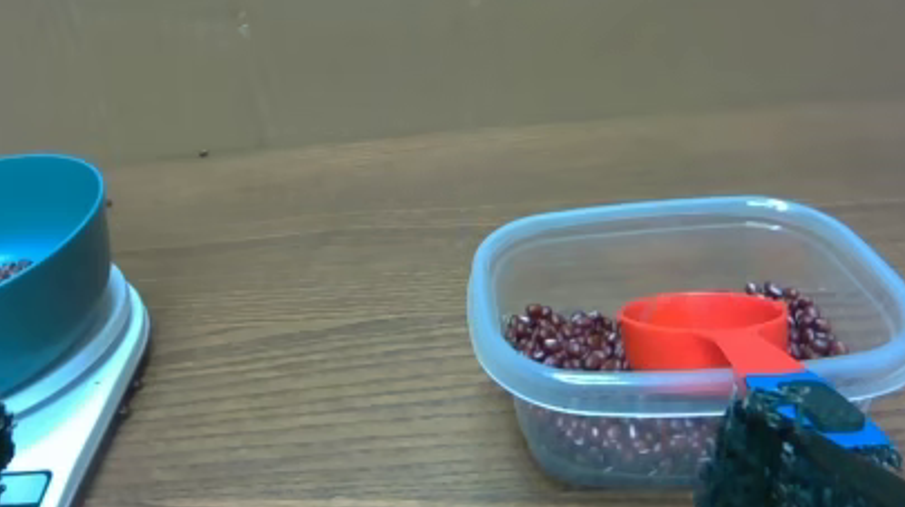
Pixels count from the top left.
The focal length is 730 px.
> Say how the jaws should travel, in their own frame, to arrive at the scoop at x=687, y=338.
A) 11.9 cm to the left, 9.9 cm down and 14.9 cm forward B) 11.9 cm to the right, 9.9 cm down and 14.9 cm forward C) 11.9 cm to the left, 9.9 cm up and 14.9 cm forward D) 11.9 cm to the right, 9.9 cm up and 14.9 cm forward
B)
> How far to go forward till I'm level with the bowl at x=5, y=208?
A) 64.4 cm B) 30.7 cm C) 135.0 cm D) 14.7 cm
B)
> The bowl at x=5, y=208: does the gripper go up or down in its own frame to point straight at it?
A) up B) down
B)
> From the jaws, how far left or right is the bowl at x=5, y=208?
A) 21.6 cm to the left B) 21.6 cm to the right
A)
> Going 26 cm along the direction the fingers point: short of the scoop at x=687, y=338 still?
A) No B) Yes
A)
